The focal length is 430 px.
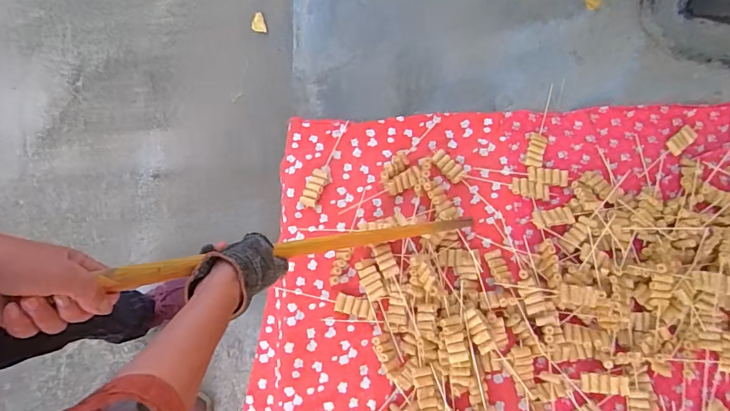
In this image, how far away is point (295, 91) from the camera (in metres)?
1.048

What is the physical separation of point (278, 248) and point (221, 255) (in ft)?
0.336

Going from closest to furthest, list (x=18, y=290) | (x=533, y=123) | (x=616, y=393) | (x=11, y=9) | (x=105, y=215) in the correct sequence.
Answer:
(x=18, y=290) < (x=616, y=393) < (x=533, y=123) < (x=105, y=215) < (x=11, y=9)

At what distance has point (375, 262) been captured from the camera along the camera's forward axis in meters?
0.932

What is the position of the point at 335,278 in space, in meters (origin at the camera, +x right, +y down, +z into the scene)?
(-0.063, 0.158, 0.928)

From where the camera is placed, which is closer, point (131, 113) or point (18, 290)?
point (18, 290)

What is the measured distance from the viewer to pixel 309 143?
101.2cm

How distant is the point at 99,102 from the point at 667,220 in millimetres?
1475

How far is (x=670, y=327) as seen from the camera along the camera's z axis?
89.6 cm

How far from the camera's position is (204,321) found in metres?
0.408

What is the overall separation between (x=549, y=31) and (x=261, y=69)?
29.28 inches

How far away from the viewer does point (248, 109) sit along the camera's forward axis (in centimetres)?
112.3

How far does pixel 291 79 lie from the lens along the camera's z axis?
105.5cm

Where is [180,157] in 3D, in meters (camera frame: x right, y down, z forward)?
(-0.486, -0.126, 1.132)

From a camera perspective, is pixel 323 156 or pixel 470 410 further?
pixel 323 156

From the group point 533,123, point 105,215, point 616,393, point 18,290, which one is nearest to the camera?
point 18,290

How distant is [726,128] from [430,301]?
2.788 feet

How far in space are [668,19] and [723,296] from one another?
692 mm

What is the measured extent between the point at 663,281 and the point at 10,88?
181.2 centimetres

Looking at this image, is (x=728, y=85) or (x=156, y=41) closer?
(x=728, y=85)

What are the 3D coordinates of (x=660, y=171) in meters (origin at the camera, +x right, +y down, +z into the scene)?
(0.686, -0.080, 0.998)

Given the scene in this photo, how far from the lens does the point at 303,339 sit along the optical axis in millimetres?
918

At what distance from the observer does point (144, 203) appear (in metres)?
1.123
